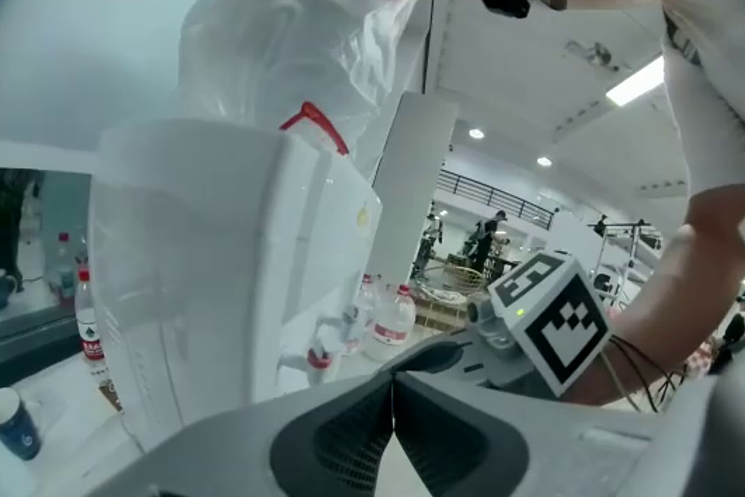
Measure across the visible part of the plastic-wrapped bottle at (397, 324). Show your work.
Real span ≈ 24.0 cm
Opposite edges: (376, 318), (413, 329)
Span in pixels = sqrt((413 - 376)^2 + (329 - 318)^2) = 39 px
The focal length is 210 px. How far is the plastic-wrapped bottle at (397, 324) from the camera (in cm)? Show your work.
Depth = focal length * real span / span in pixels = 210 * 24.0 / 39 = 129.2 cm
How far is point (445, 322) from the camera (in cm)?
212.1
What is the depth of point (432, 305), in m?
2.13
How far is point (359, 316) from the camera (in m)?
0.30
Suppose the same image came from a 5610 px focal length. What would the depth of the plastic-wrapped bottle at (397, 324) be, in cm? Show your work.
Depth = focal length * real span / span in pixels = 5610 * 24.0 / 39 = 3452.3 cm
